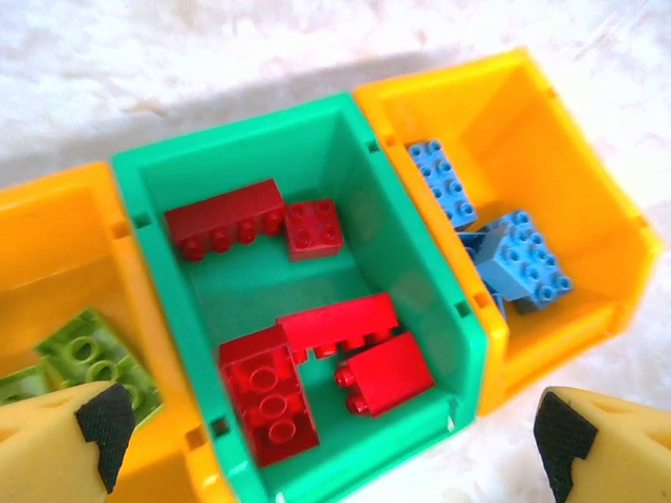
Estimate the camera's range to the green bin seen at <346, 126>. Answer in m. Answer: Estimated at 0.209 m.
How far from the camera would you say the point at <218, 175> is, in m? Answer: The depth is 0.212 m.
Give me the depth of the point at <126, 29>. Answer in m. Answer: Close to 0.293 m.
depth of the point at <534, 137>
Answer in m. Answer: Estimated at 0.254 m.
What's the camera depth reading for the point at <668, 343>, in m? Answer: Somewhere near 0.291 m.
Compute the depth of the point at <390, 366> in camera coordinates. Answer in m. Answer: It's about 0.213 m away.
